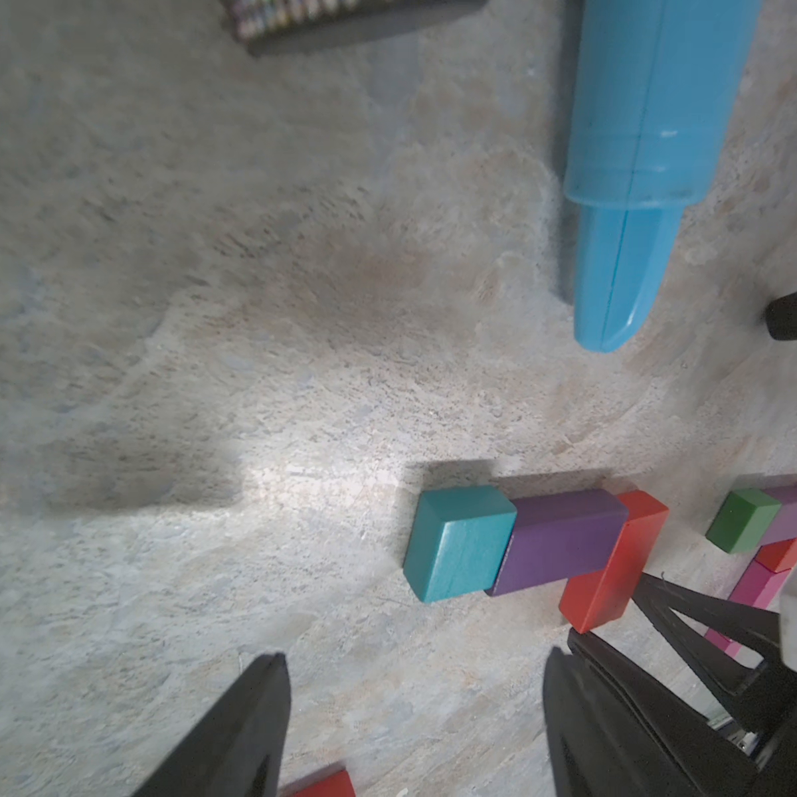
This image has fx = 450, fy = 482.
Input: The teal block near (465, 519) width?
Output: approx. 3.1 centimeters
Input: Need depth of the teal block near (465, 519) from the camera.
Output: approx. 13.3 centimeters
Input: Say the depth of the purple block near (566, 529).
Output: approx. 15.7 centimeters
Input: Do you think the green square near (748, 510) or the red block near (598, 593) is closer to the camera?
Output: the red block
